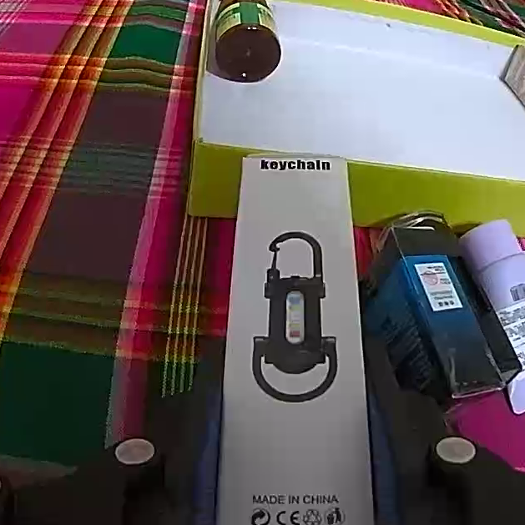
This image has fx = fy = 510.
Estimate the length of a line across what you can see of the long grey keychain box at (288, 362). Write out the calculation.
True size ≈ 2.9 cm
Opposite edges: (225, 360), (363, 365)
Apparent size = √((363 − 225)² + (365 − 360)²) = 138 px
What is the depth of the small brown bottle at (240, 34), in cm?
24.7
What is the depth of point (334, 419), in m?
0.10
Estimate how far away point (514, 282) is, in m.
0.17
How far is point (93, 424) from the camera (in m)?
0.13
